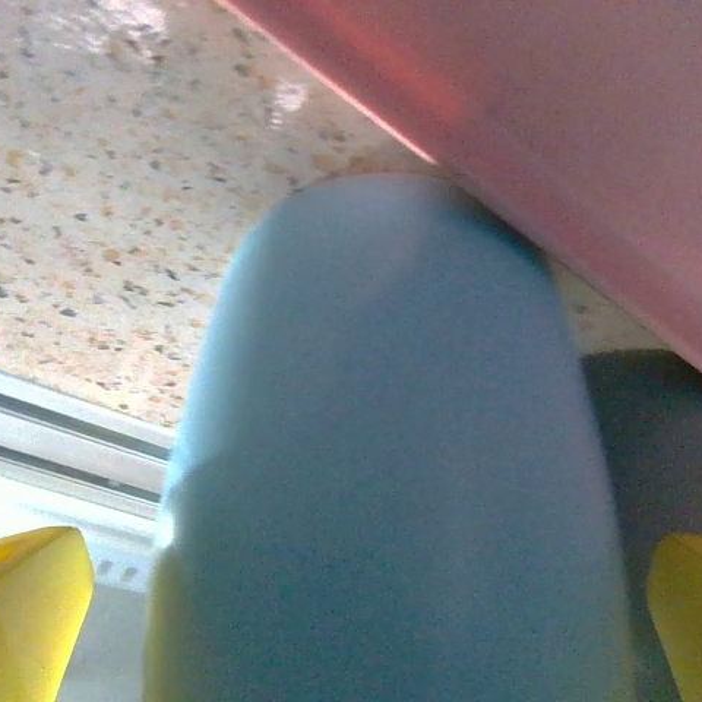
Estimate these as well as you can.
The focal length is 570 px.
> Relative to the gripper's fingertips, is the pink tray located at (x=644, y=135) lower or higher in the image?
higher
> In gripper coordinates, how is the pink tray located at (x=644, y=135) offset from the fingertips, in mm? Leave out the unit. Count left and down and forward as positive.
[-51, -61, 44]
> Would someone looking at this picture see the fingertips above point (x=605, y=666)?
yes
